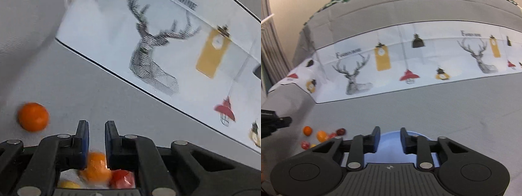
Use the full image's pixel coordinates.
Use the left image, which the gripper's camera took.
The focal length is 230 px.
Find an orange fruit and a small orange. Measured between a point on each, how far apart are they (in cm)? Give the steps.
Orange fruit: pixel (96, 169), depth ≈ 25.5 cm
Small orange: pixel (32, 116), depth ≈ 27.1 cm
Difference across the image ≈ 9.9 cm
Depth difference = 27.1 − 25.5 = 1.6 cm
Distance = √(difference across the image² + depth difference²) = √(9.9² + 1.6²) = 10.0 cm
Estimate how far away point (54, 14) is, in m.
0.302
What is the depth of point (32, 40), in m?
0.250
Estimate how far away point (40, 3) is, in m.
0.259
